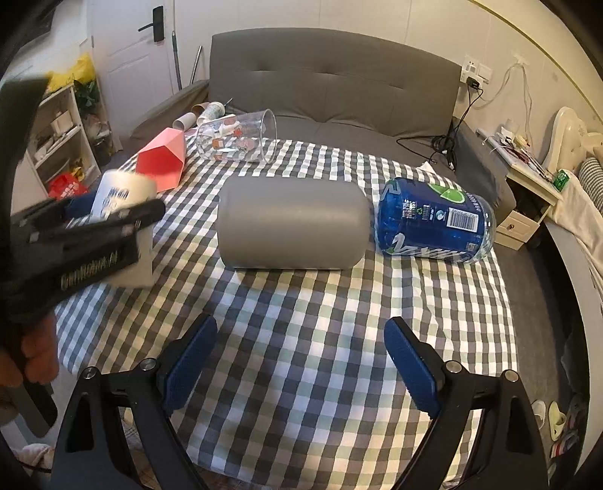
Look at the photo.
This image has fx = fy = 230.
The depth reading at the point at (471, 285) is 19.2cm.
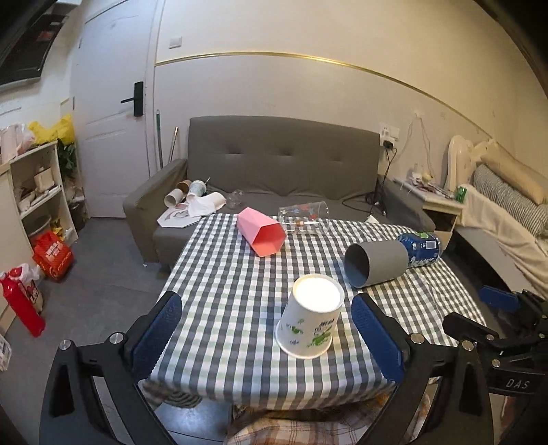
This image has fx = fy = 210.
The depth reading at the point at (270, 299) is 29.1cm.
